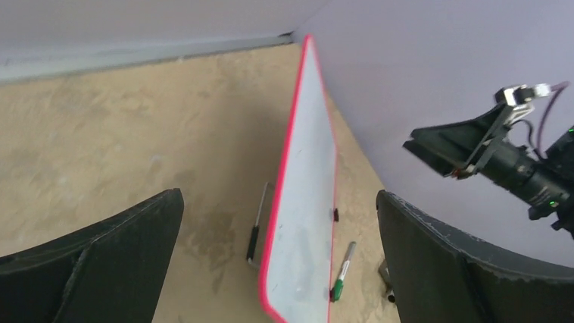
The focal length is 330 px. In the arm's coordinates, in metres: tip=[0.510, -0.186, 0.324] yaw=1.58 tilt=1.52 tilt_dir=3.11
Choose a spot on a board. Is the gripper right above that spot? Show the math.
Board: pixel (279, 195)
Where the gripper would land: (89, 306)
Error right in the picture ≈ 0.098 m
Error up in the picture ≈ 0.086 m
Picture right, in the arm's axes = (cos(yaw), sin(yaw)) = (cos(1.58), sin(1.58)) = (-0.009, 1.000)
Picture up, in the arm's axes = (-sin(yaw), cos(yaw)) = (-1.000, -0.009)
Move = error right × picture right + error up × picture up = 0.098 × (-0.009, 1.000) + 0.086 × (-1.000, -0.009) = (-0.087, 0.097) m
New position = tip + move = (0.510, -0.186) + (-0.087, 0.097) = (0.423, -0.089) m
Distance to move = √((-0.087)² + 0.097²) = 0.130 m
Lined up (within 0.02 m)? 0.130 ≥ 0.02, so no
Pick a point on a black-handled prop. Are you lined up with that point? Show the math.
Black-handled prop: pixel (255, 228)
Where the gripper would land: (89, 306)
Error right in the picture ≈ 0.197 m
Error up in the picture ≈ 0.141 m
Picture right, in the arm's axes = (cos(yaw), sin(yaw)) = (cos(1.58), sin(1.58)) = (-0.009, 1.000)
Picture up, in the arm's axes = (-sin(yaw), cos(yaw)) = (-1.000, -0.009)
Move = error right × picture right + error up × picture up = 0.197 × (-0.009, 1.000) + 0.141 × (-1.000, -0.009) = (-0.143, 0.196) m
New position = tip + move = (0.510, -0.186) + (-0.143, 0.196) = (0.367, 0.010) m
Distance to move = √((-0.143)² + 0.196²) = 0.243 m
Lined up (within 0.02 m)? 0.243 ≥ 0.02, so no
